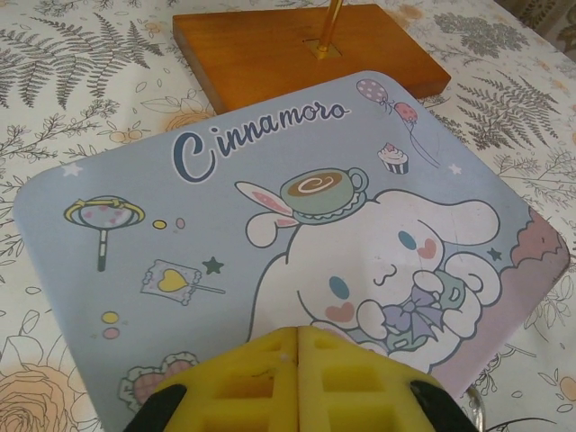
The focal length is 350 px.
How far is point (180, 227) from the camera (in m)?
0.117
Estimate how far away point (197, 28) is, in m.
0.267
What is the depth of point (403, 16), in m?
0.397
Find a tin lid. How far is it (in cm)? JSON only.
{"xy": [225, 234], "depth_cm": 11.9}
